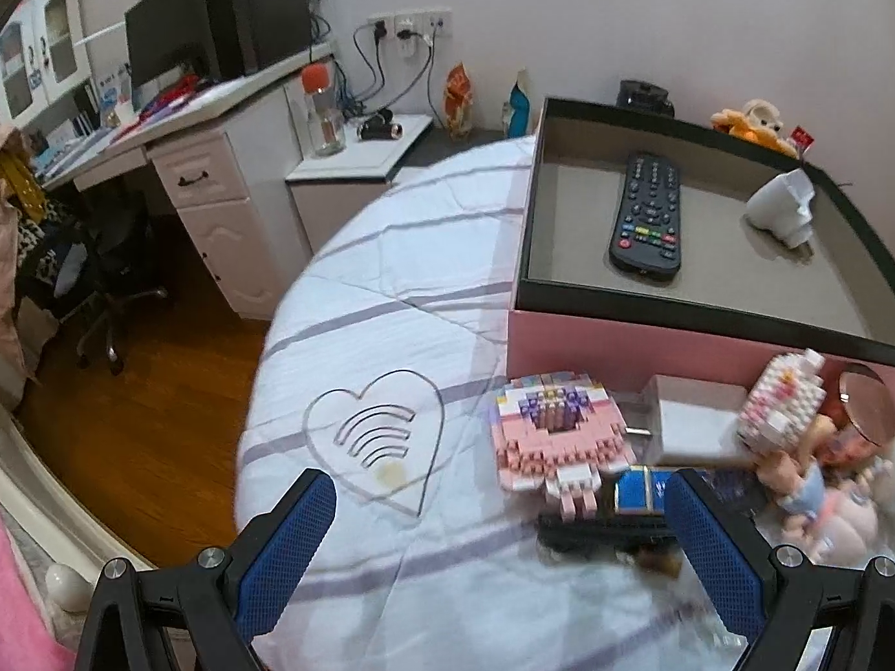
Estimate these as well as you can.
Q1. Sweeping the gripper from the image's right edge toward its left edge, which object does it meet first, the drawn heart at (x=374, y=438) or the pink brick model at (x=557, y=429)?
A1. the pink brick model

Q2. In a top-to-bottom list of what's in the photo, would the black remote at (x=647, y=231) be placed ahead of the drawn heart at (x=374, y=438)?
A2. yes

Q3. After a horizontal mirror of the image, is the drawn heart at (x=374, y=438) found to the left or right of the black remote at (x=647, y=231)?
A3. right

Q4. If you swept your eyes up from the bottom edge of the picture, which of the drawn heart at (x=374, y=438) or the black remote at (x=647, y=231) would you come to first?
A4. the drawn heart

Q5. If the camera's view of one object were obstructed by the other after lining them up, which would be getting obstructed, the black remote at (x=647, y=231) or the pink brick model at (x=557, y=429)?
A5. the black remote

